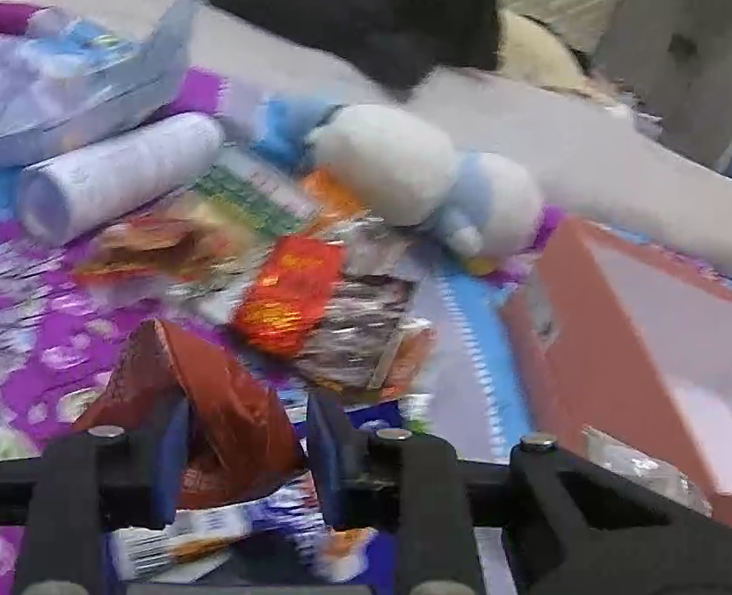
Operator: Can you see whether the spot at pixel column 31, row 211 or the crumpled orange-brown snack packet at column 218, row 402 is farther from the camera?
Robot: The farther one is the spot at pixel column 31, row 211.
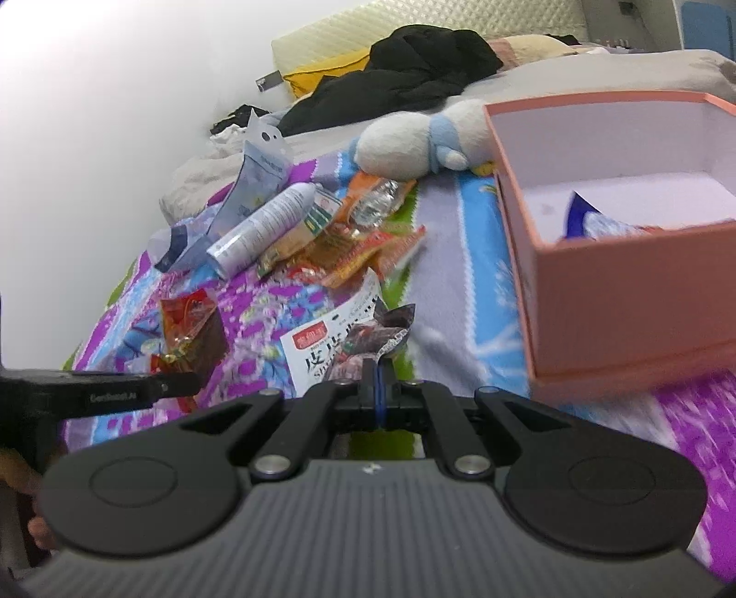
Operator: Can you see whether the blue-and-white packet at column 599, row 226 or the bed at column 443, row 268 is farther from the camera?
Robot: The farther one is the bed.
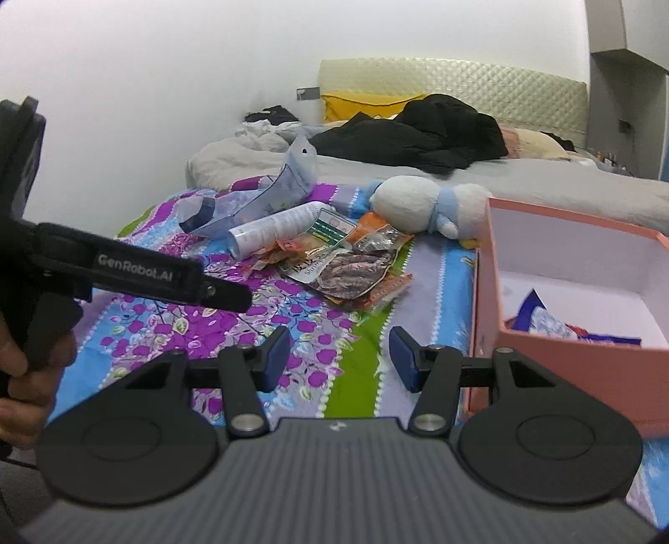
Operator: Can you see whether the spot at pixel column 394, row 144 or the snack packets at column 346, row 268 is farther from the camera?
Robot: The farther one is the spot at pixel column 394, row 144.
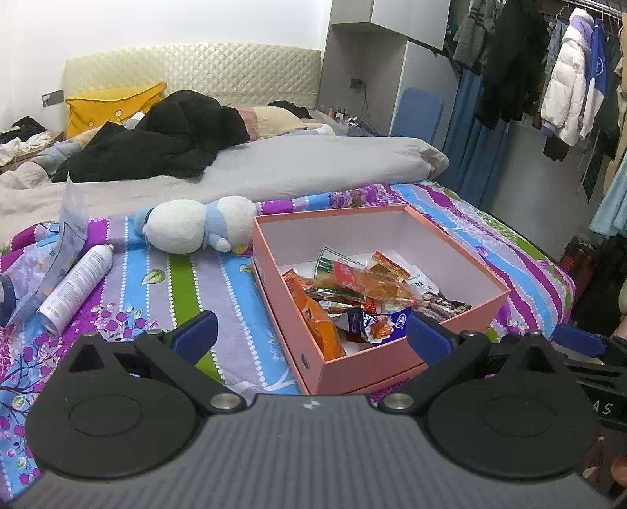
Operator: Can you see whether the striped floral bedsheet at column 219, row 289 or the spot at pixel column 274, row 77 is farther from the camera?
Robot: The farther one is the spot at pixel column 274, row 77.
